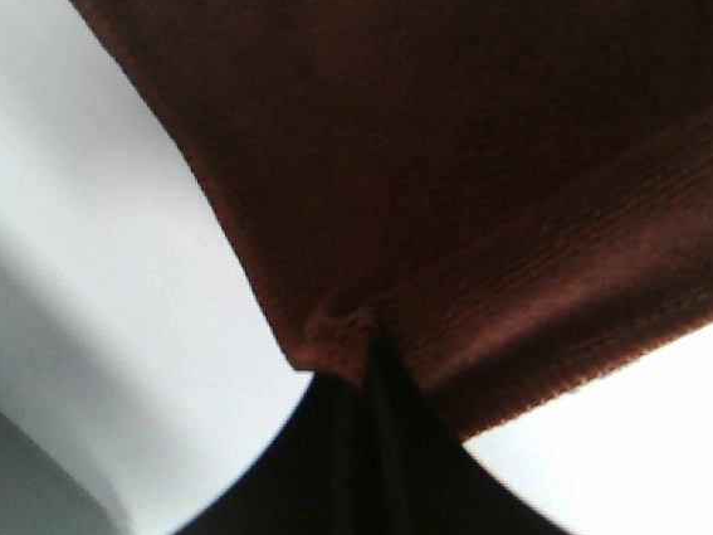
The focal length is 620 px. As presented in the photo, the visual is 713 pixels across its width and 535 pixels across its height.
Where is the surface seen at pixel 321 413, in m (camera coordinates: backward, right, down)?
(-0.092, -0.005, 0.021)

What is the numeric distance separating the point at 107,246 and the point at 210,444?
7.7 cm

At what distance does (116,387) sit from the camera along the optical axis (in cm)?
19.7

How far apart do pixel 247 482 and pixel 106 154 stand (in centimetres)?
11.5

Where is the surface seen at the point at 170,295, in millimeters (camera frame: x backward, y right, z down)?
(-182, -54, 8)

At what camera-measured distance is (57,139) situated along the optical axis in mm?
159

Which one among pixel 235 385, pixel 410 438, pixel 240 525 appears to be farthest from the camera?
pixel 235 385

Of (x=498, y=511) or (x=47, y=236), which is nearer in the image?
(x=498, y=511)

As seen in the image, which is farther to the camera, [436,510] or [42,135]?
[42,135]

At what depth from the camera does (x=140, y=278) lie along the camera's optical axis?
0.588 feet

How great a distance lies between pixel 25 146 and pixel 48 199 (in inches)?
0.59

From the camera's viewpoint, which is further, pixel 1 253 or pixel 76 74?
pixel 1 253

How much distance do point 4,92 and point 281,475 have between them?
0.129 m

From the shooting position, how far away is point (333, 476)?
7.7 centimetres

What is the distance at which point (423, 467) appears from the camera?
7.9 centimetres

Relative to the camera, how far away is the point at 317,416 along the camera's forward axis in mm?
92

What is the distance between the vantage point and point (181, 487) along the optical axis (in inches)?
8.62

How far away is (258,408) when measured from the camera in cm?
20.3

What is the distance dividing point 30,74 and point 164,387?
0.099 meters

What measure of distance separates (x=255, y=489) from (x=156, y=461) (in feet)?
0.505

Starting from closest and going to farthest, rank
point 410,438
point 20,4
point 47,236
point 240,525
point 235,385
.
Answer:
point 240,525 < point 410,438 < point 20,4 < point 47,236 < point 235,385

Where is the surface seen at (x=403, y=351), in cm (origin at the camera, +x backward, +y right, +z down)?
(-10.6, 0.8, 1.4)

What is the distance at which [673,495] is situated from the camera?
0.748 feet
